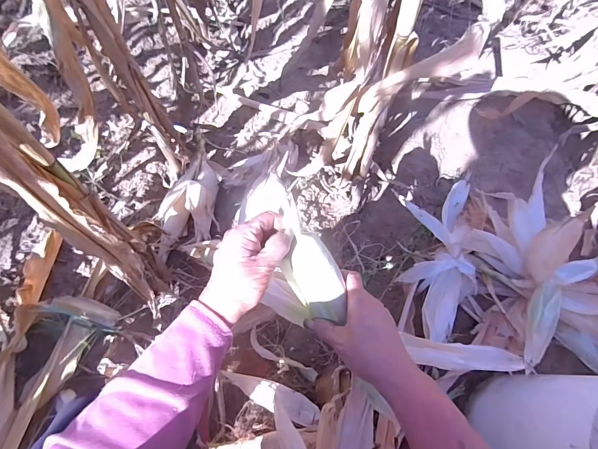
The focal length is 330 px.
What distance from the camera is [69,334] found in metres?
0.70

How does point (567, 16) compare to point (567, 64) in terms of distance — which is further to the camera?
point (567, 16)

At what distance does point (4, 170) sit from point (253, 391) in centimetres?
56.1

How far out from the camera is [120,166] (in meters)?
0.99

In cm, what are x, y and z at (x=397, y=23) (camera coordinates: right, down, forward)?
(14.6, -29.9, 49.1)

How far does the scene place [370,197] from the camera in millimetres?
982

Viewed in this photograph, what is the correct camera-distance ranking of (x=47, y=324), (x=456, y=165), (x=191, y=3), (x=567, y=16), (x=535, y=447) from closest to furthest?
1. (x=535, y=447)
2. (x=47, y=324)
3. (x=456, y=165)
4. (x=191, y=3)
5. (x=567, y=16)

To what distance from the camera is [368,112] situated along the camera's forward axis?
63.9 centimetres

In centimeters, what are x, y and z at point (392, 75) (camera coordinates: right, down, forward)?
(15.6, -24.8, 54.9)

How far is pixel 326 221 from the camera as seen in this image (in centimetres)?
96.2

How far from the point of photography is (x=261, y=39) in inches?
51.22

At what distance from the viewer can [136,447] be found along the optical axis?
258 millimetres

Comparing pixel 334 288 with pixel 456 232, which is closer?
pixel 334 288

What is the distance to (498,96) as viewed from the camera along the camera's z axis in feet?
3.30

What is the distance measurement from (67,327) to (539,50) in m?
1.77

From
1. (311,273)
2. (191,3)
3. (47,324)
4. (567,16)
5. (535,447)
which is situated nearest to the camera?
(311,273)

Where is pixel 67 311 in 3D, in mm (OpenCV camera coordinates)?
(-478, 181, 682)

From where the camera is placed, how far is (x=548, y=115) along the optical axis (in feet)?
3.63

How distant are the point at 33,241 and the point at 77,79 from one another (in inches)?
19.66

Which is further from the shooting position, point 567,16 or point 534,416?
point 567,16

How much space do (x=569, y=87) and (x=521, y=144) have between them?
0.792 feet

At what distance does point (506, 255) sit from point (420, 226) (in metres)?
0.20

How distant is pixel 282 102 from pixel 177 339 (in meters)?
0.95
